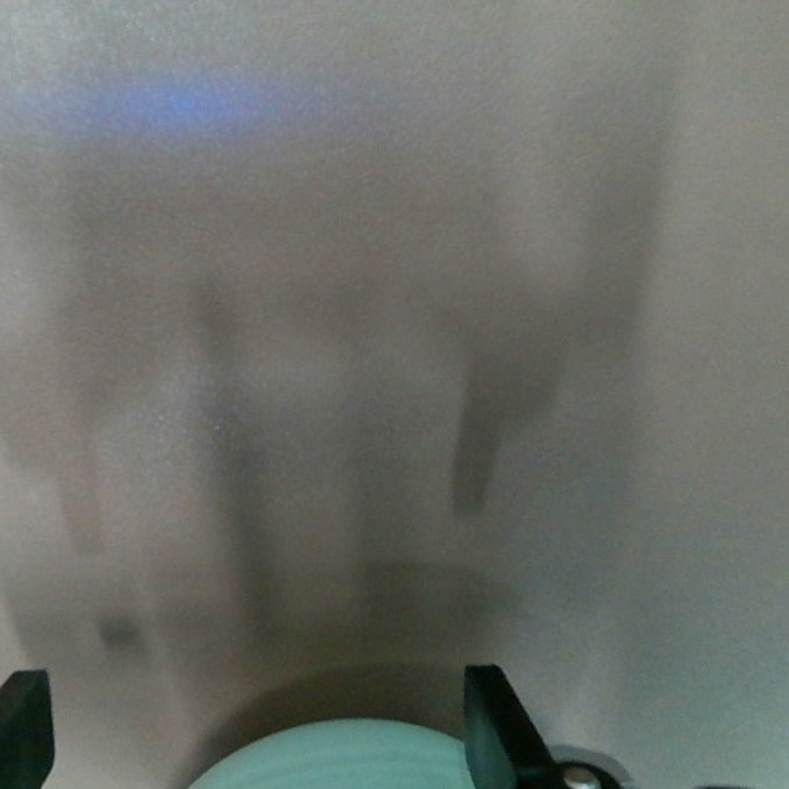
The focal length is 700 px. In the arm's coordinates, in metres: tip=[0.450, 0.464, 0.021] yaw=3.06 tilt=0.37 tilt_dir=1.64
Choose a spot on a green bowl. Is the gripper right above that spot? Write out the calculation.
Green bowl: at (340, 788)
Where the gripper would land: (260, 601)
Gap right in the image ≈ 0.018 m
Gap up in the image ≈ -0.023 m
Image right, in the arm's axes = (cos(yaw), sin(yaw)) = (cos(3.06), sin(3.06)) = (-0.997, 0.082)
Image up, in the arm's axes = (-sin(yaw), cos(yaw)) = (-0.082, -0.997)
Move = gap right * image right + gap up * image up = 0.018 * (-0.997, 0.082) + (-0.023) * (-0.082, -0.997) = (-0.016, 0.024) m
Target = tip + move = (0.450, 0.464) + (-0.016, 0.024) = (0.434, 0.488) m
Length of the move = sqrt((-0.016)^2 + 0.024^2) = 0.029 m
Lined up (within 0.02 m)? 0.029 >= 0.02, so no
